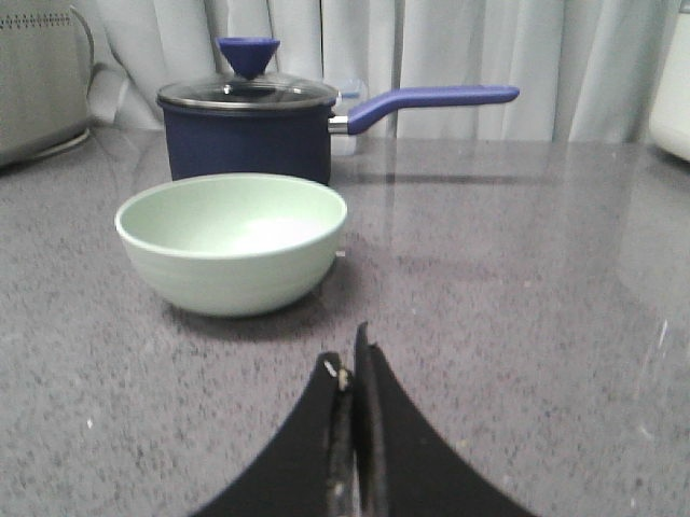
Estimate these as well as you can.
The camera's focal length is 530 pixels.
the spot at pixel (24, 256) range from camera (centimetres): 38.6
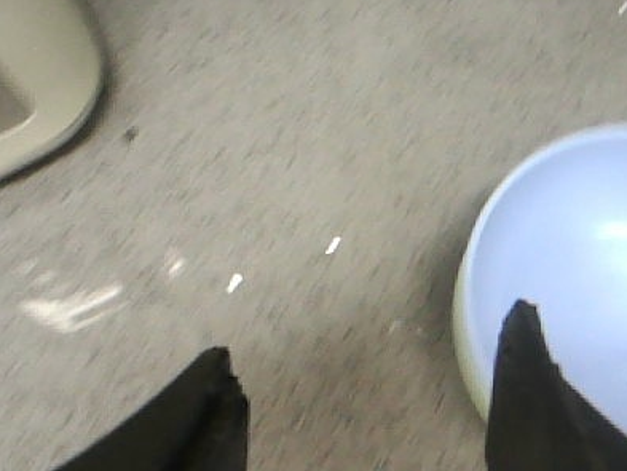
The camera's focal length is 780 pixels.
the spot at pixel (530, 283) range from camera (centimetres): 30.3
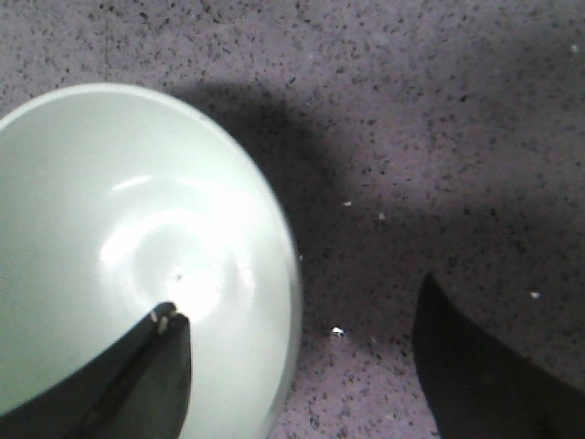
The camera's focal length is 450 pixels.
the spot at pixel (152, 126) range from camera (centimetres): 15.6
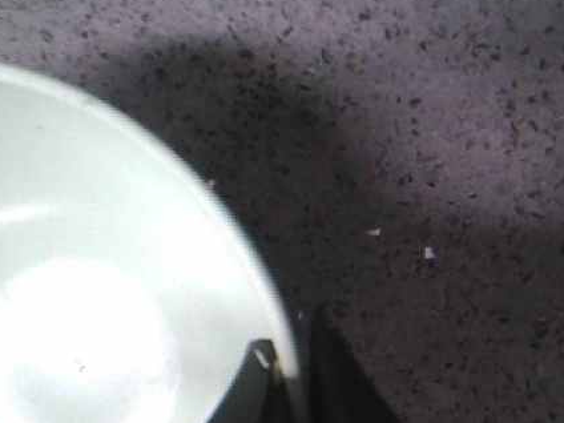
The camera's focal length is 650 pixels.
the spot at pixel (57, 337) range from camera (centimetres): 16.3
